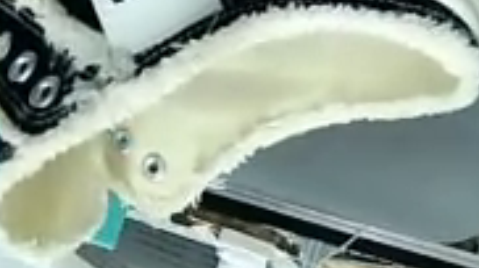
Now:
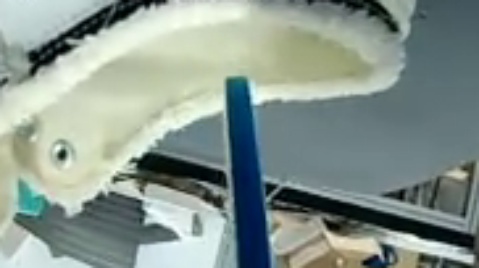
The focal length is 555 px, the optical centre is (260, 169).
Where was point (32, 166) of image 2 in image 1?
[124, 178]
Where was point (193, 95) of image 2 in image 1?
[282, 114]
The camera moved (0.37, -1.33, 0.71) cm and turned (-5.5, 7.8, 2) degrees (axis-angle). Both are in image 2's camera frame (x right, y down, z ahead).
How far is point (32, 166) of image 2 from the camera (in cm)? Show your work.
Same point in image 1: (124, 178)
Lens distortion: too large to triangulate
Depth ~ 20.3 cm
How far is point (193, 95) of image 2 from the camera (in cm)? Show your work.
Same point in image 1: (282, 114)
Lens distortion: small
With the camera's turn undone = (282, 114) rotated by (5.5, -7.8, -2) degrees = (203, 60)
Parallax in y = 60 - 95 = -35 px
Pixels from centre = 60 - 169 = -109 px
Depth = (focal length * move down - pixels from centre * move ahead) / parallax = (555 * (-1.33) - (-109) * 0.71) / (-35) = (-738.15 - (-77.39)) / (-35) = -660.76 / (-35) = 18.9 cm
